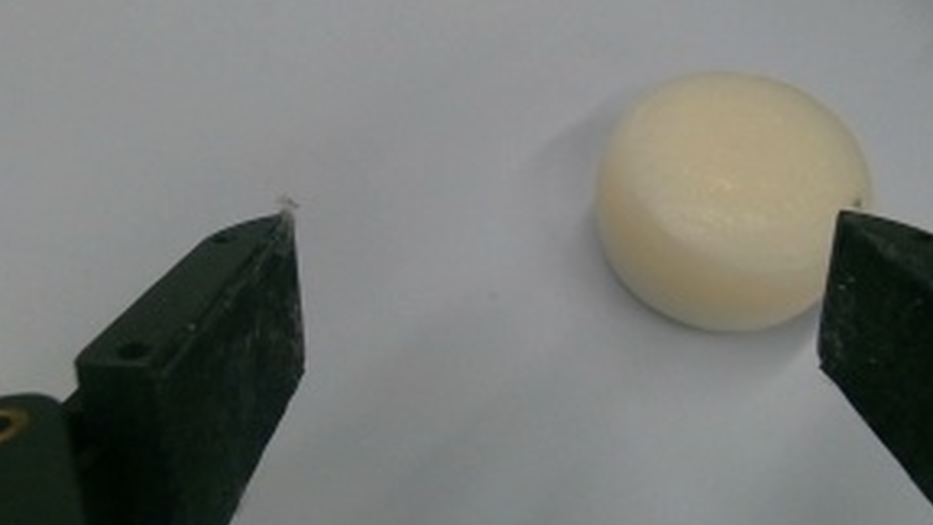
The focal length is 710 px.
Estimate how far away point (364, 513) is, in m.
0.157
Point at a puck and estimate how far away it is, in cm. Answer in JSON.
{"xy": [737, 199], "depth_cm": 16.2}
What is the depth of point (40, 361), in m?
0.174
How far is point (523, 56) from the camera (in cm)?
23.5
